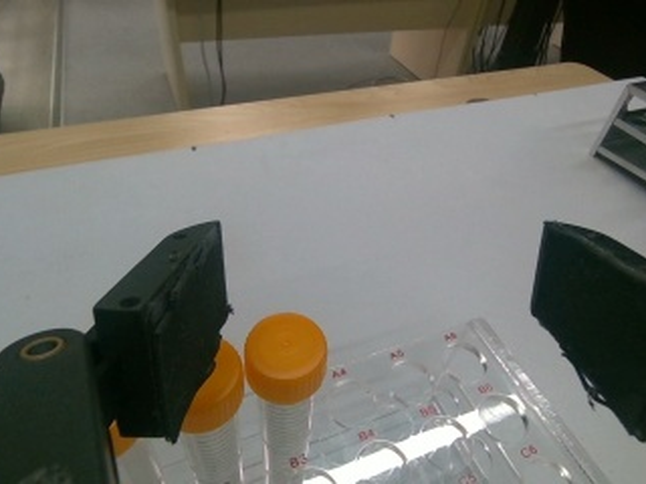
For the log: distance between point (402, 275) and point (311, 289), in cm?
Answer:
Roughly 6.3 cm.
What is the direct line distance between point (105, 59) and point (219, 394), in cm?
Answer:
Roughly 237.1 cm.
What is the distance between point (523, 49) and point (638, 454), measured point to point, in cm?
Answer:
Roughly 147.1 cm.
Camera distance of point (463, 337), in cm?
Answer:
Roughly 17.7 cm.
Point (638, 454) farther than point (219, 394) by, in cm?
Answer:
Roughly 13.6 cm.
Farther one, point (311, 289) or point (523, 49)?
Answer:
Point (523, 49).
Which is further off, point (105, 59) or point (402, 275)?
Answer:
Point (105, 59).
